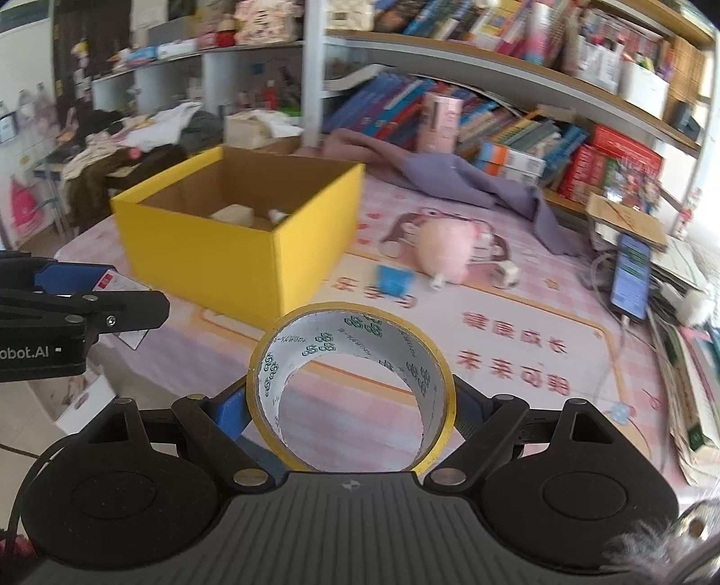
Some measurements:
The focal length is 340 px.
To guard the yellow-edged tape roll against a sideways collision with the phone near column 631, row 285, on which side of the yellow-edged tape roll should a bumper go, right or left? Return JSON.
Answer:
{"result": "right"}
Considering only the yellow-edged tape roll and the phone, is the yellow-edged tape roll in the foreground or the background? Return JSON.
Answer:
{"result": "the foreground"}
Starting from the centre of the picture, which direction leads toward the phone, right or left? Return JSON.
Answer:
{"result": "right"}
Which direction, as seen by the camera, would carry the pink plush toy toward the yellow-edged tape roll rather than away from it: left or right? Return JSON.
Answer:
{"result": "left"}
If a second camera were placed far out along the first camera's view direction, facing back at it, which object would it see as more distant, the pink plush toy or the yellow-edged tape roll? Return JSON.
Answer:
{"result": "the yellow-edged tape roll"}
